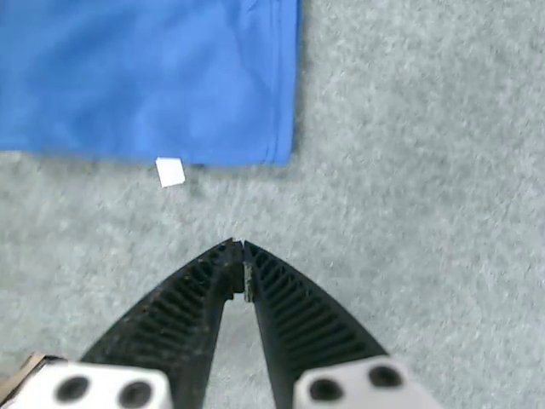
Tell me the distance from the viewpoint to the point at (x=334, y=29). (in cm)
27.2
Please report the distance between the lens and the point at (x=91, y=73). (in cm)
23.4
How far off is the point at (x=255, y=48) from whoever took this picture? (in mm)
246
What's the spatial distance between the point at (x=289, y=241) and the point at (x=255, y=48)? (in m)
0.138
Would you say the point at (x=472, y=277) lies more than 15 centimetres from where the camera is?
yep
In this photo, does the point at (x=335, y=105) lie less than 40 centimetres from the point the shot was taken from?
yep
